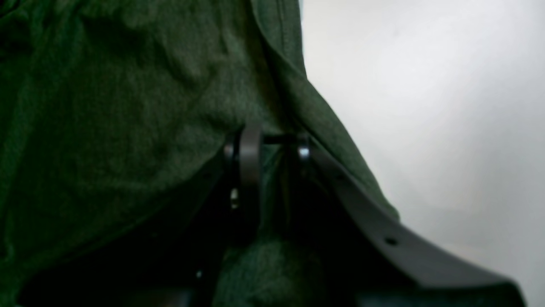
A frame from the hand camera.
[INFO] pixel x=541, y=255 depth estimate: 12 cm
